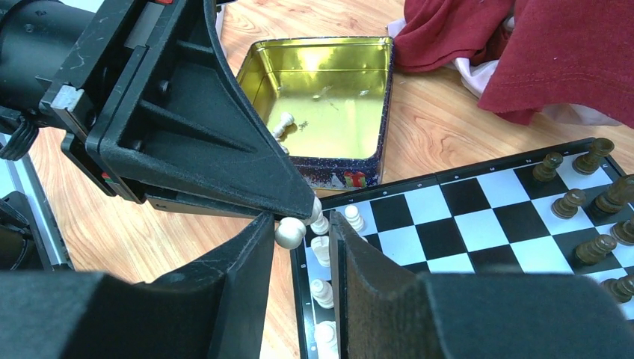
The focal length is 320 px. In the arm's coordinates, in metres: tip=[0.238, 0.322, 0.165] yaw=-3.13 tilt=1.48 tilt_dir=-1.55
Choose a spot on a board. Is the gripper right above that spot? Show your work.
Board: at (463, 220)
Going straight down, the gripper lands at: (301, 219)
Offset right in the image ~ 0.107 m
Offset up in the image ~ 0.055 m
Image right, in the arm's axes = (cos(yaw), sin(yaw)) = (cos(-3.13), sin(-3.13)) = (-1.000, -0.012)
Image up, in the arm's axes = (-sin(yaw), cos(yaw)) = (0.012, -1.000)
Move = offset right * image right + offset up * image up = 0.107 * (-1.000, -0.012) + 0.055 * (0.012, -1.000) = (-0.106, -0.056) m
Goal = tip + move = (0.238, 0.322) + (-0.106, -0.056) = (0.132, 0.266) m
Length of the move = sqrt((-0.106)**2 + (-0.056)**2) = 0.120 m
Lined up (within 0.02 m)? 0.120 >= 0.02, so no
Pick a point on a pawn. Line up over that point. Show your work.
Pawn: at (567, 205)
Going straight down, the gripper lands at: (301, 219)
Offset right in the image ~ 0.180 m
Offset up in the image ~ 0.053 m
Image right, in the arm's axes = (cos(yaw), sin(yaw)) = (cos(-3.13), sin(-3.13)) = (-1.000, -0.012)
Image up, in the arm's axes = (-sin(yaw), cos(yaw)) = (0.012, -1.000)
Move = offset right * image right + offset up * image up = 0.180 * (-1.000, -0.012) + 0.053 * (0.012, -1.000) = (-0.179, -0.055) m
Goal = tip + move = (0.238, 0.322) + (-0.179, -0.055) = (0.059, 0.267) m
Length of the move = sqrt((-0.179)**2 + (-0.055)**2) = 0.187 m
Lined up already (within 0.02 m)? 0.187 >= 0.02, so no
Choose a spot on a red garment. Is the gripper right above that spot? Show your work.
Red garment: at (454, 29)
Going straight down, the gripper lands at: (301, 219)
Offset right in the image ~ 0.137 m
Offset up in the image ~ 0.237 m
Image right, in the arm's axes = (cos(yaw), sin(yaw)) = (cos(-3.13), sin(-3.13)) = (-1.000, -0.012)
Image up, in the arm's axes = (-sin(yaw), cos(yaw)) = (0.012, -1.000)
Move = offset right * image right + offset up * image up = 0.137 * (-1.000, -0.012) + 0.237 * (0.012, -1.000) = (-0.134, -0.239) m
Goal = tip + move = (0.238, 0.322) + (-0.134, -0.239) = (0.104, 0.083) m
Length of the move = sqrt((-0.134)**2 + (-0.239)**2) = 0.274 m
Lined up (within 0.02 m)? 0.274 >= 0.02, so no
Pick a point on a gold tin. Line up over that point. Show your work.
Gold tin: at (318, 78)
Going straight down, the gripper lands at: (301, 219)
Offset right in the image ~ -0.014 m (measured parallel to the ground, though from here the point appears right of the landing spot)
Offset up in the image ~ 0.267 m
Image right, in the arm's axes = (cos(yaw), sin(yaw)) = (cos(-3.13), sin(-3.13)) = (-1.000, -0.012)
Image up, in the arm's axes = (-sin(yaw), cos(yaw)) = (0.012, -1.000)
Move = offset right * image right + offset up * image up = -0.014 * (-1.000, -0.012) + 0.267 * (0.012, -1.000) = (0.017, -0.267) m
Goal = tip + move = (0.238, 0.322) + (0.017, -0.267) = (0.255, 0.055) m
Length of the move = sqrt(0.017**2 + (-0.267)**2) = 0.268 m
Lined up already (within 0.02 m)? 0.268 >= 0.02, so no
